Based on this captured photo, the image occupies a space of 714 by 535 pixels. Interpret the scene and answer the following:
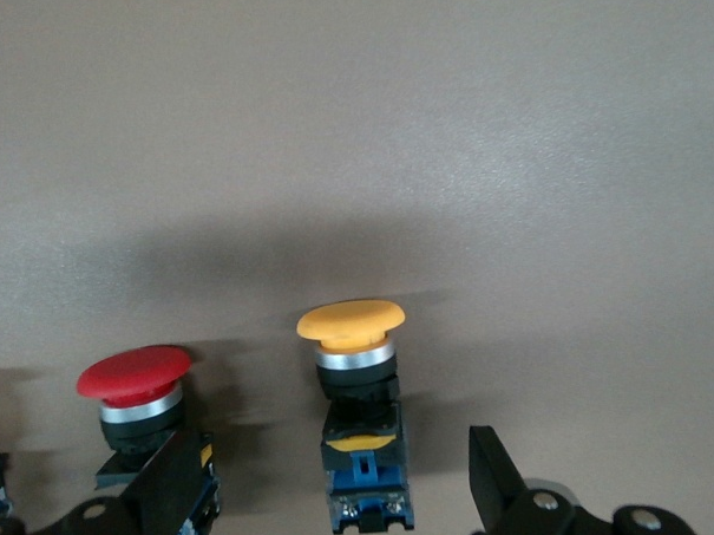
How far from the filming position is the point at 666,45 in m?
0.167

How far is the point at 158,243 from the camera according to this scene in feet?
0.614

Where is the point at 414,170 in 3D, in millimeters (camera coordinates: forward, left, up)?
(178, -23, 38)

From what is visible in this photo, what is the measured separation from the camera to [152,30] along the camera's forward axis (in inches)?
6.98

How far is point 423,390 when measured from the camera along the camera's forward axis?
188mm

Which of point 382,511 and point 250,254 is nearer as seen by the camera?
point 382,511

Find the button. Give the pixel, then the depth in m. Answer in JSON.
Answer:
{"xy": [353, 411], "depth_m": 0.164}

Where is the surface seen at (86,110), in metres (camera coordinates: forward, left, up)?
(0.182, 0.108, 0.063)

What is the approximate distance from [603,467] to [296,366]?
135mm

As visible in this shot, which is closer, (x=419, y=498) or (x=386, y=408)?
(x=386, y=408)

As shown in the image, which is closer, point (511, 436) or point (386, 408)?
point (386, 408)

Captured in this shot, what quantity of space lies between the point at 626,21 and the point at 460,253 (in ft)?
0.345

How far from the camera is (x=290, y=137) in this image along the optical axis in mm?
179

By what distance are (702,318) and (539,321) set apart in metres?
0.065

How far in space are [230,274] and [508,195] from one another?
11.5cm

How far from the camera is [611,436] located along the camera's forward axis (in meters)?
0.185

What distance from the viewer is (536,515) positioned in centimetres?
9.8

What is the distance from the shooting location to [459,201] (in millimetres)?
178
